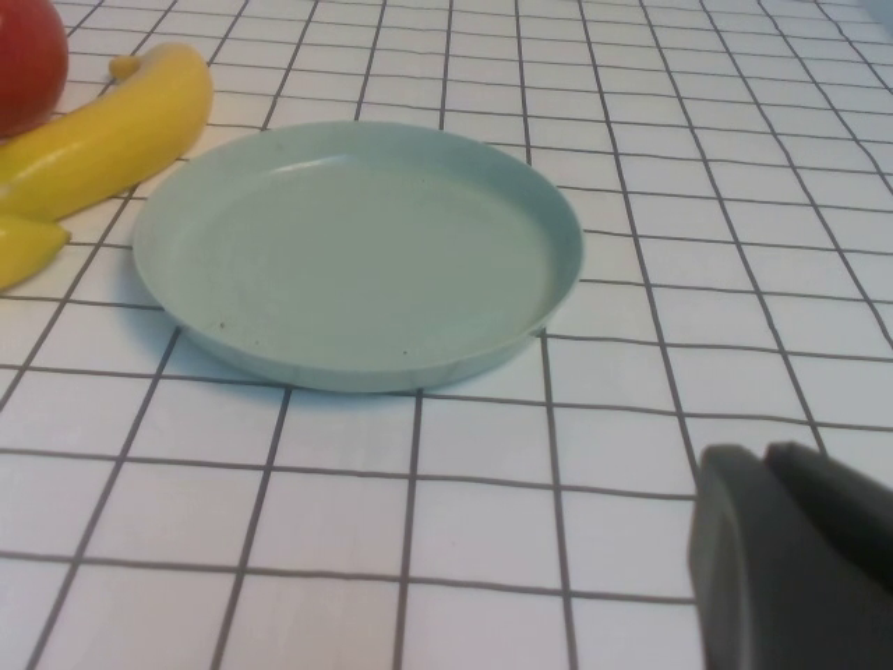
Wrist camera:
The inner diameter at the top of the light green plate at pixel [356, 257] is 180 mm.
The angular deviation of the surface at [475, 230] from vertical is 89°.
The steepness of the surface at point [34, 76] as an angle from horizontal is 88°.
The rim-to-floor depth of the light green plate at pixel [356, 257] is 15 mm.
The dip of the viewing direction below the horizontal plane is 41°.
